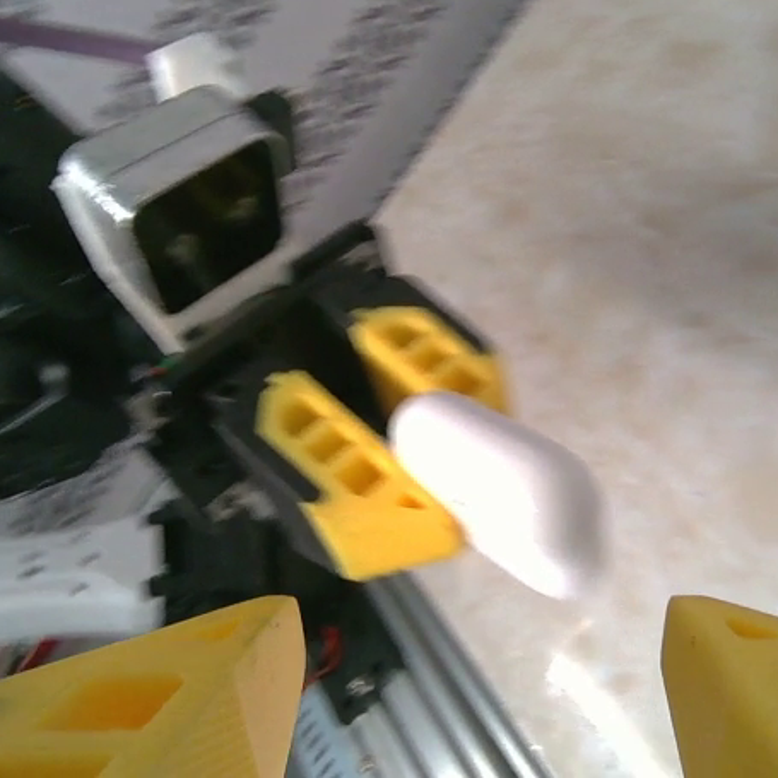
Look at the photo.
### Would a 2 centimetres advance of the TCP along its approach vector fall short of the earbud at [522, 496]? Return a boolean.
true

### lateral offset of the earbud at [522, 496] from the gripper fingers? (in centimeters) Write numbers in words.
right: one centimetre

